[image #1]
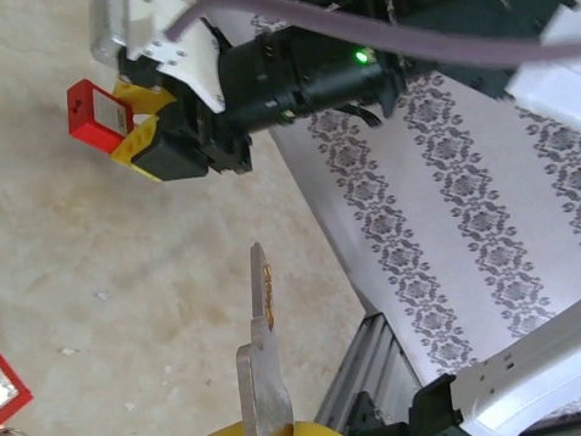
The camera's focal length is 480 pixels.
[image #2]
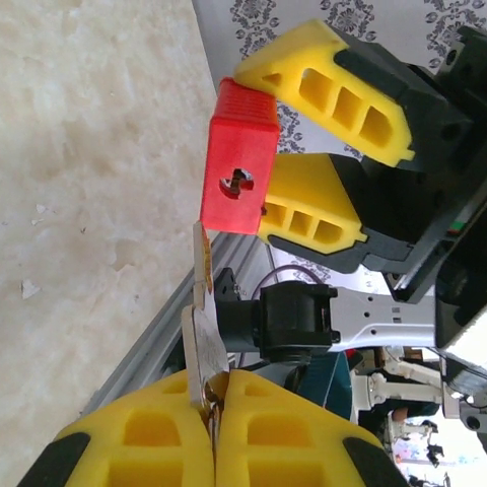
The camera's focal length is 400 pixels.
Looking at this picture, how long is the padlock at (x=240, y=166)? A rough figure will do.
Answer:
2 inches
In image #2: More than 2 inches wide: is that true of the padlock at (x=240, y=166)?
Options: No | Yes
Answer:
No
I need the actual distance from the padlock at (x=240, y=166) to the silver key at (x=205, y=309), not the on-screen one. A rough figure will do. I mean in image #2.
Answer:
2 inches
